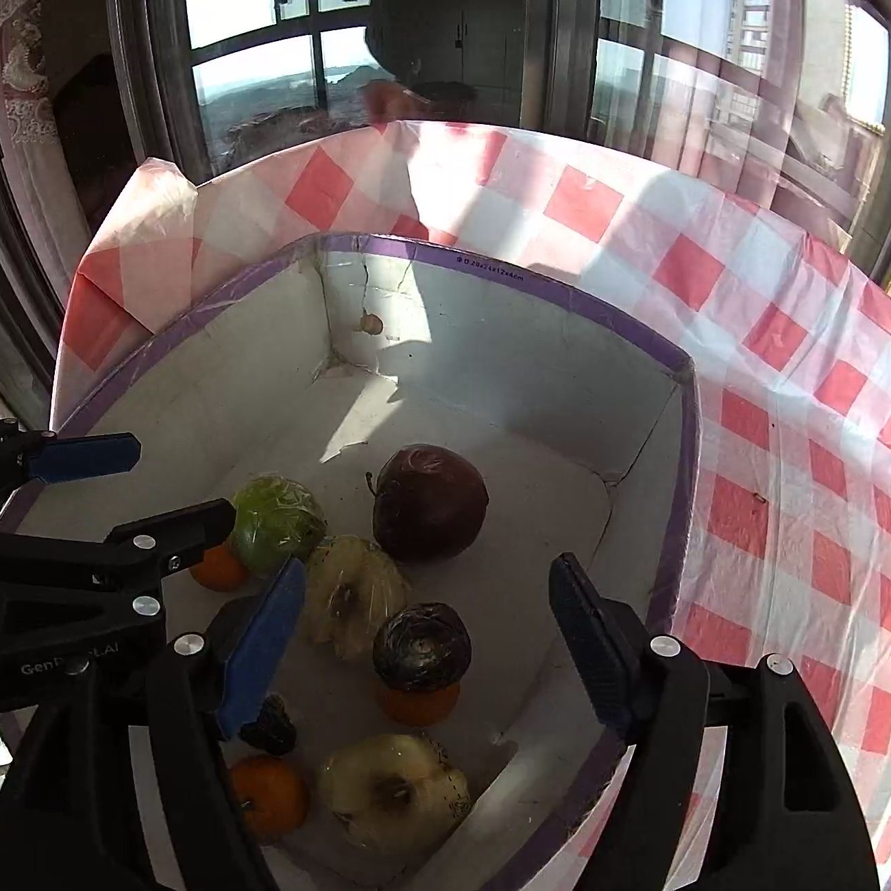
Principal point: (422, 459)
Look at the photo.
Measured from the camera, what are the coordinates of the dark red apple along x right, y up, z backward? Please use m. Answer: (0.002, -0.022, -0.198)
